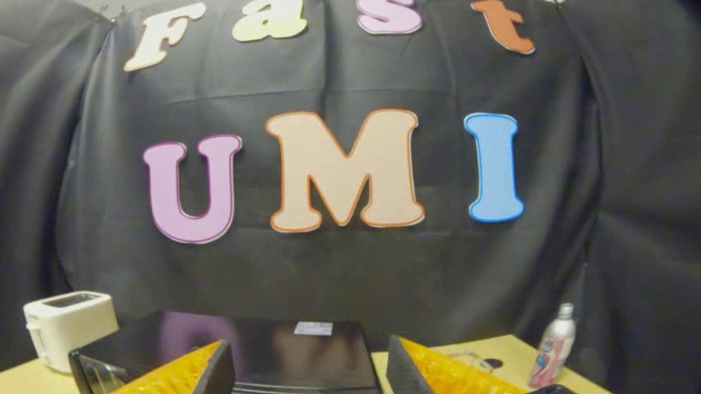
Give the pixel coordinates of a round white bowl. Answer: I can't find the round white bowl in this picture.
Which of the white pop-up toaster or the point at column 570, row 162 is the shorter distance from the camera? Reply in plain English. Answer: Looks like the white pop-up toaster.
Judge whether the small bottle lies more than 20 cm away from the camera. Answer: Yep.
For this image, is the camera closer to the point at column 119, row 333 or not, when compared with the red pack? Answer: I don't see a red pack.
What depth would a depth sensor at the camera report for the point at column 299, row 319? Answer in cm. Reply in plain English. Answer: 68.1 cm or so.
